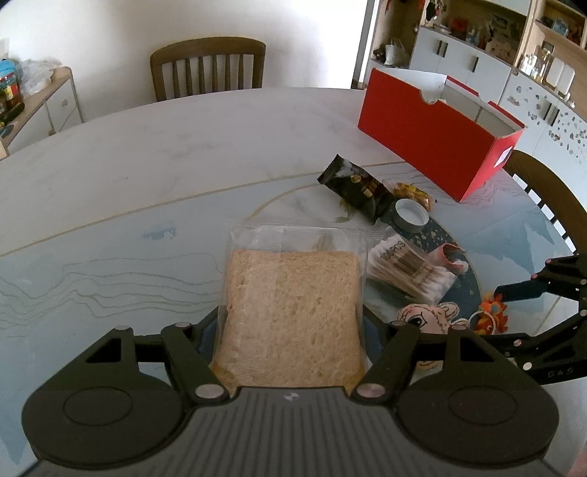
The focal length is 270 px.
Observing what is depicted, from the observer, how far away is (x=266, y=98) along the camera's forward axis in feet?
1.498

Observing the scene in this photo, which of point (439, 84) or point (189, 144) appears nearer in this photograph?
point (189, 144)

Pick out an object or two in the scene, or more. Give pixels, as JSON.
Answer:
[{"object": "clear wrapper", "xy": [289, 315]}]

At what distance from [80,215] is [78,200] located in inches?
1.18

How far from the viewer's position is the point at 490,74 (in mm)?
1312

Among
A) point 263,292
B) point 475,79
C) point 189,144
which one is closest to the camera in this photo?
point 263,292

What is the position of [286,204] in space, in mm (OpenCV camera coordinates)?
(-3, -40, 279)

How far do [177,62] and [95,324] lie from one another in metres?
1.058

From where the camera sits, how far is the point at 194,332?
0.339ft

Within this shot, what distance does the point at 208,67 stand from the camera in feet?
2.977

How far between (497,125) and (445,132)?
0.870ft

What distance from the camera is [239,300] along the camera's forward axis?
0.133 m

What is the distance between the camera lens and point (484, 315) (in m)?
0.197

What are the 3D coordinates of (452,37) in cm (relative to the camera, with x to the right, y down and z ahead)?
(132.8, -168.0, 145.4)

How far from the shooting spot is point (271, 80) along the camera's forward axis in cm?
107.9

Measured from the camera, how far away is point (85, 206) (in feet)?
0.827

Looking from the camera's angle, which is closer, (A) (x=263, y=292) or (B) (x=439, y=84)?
(A) (x=263, y=292)

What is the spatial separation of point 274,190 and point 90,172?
0.257m
